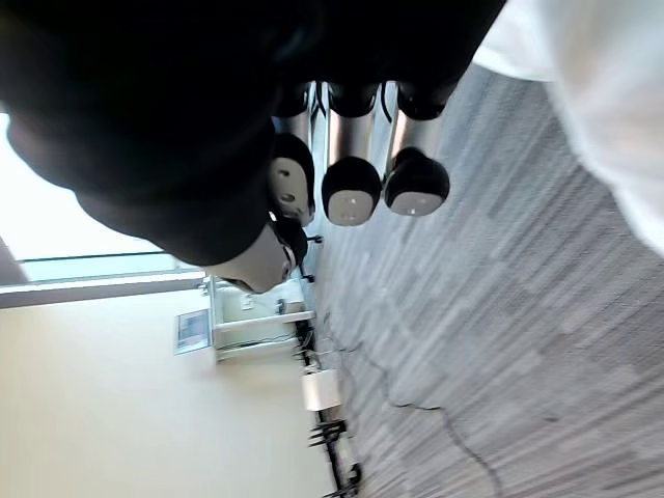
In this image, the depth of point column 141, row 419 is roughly 211 centimetres.
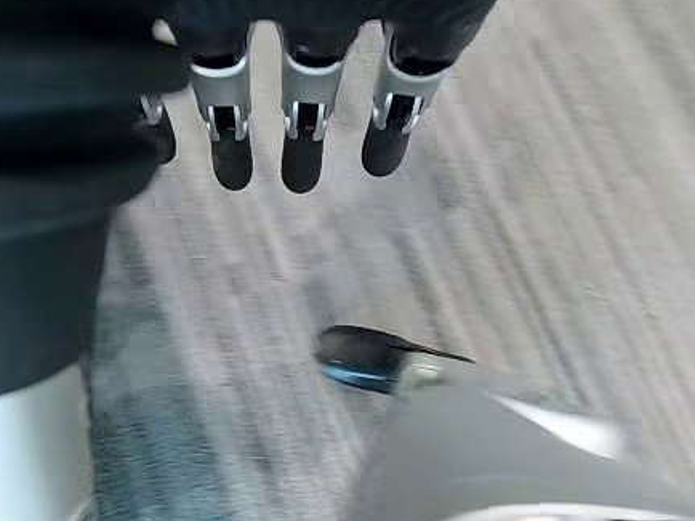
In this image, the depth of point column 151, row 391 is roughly 53 centimetres.
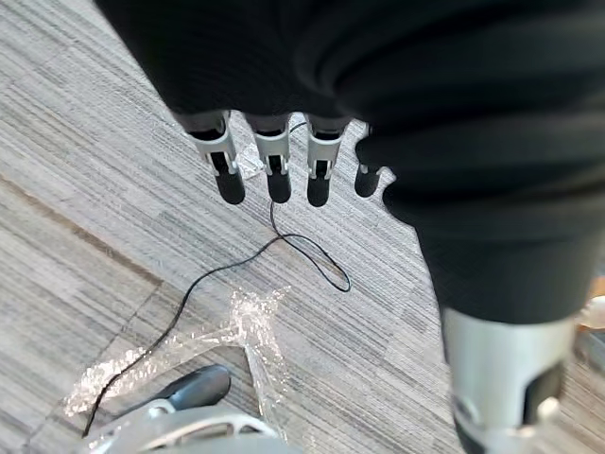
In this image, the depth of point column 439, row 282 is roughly 7 centimetres.
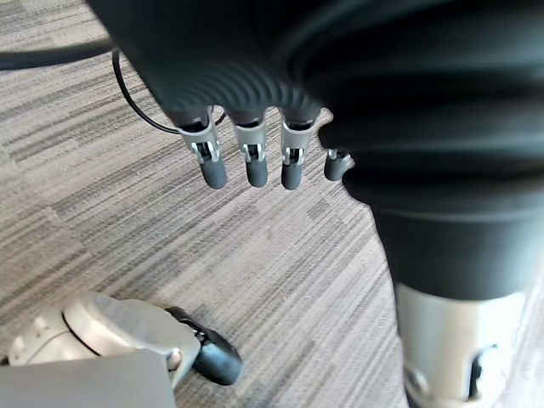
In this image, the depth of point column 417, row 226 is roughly 6 centimetres.
